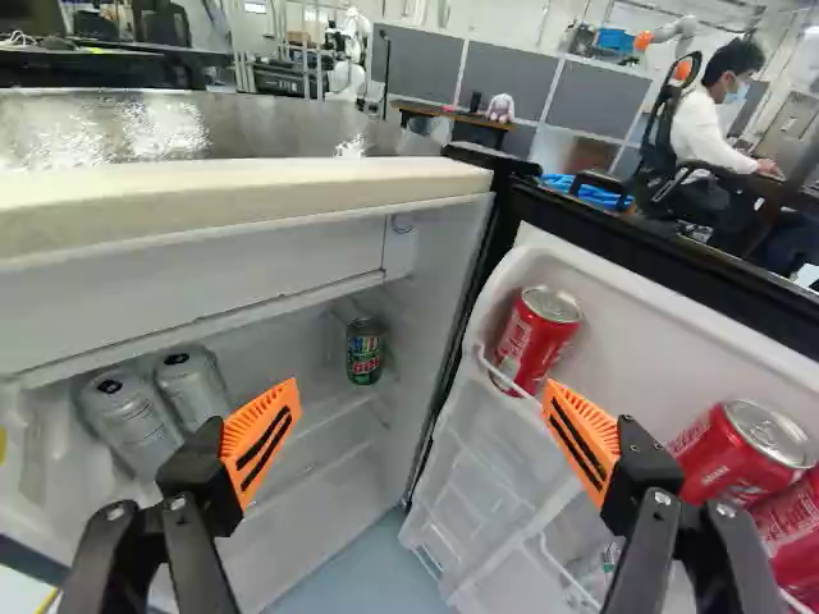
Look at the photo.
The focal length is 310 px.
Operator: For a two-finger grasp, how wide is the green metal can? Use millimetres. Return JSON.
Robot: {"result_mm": 64}
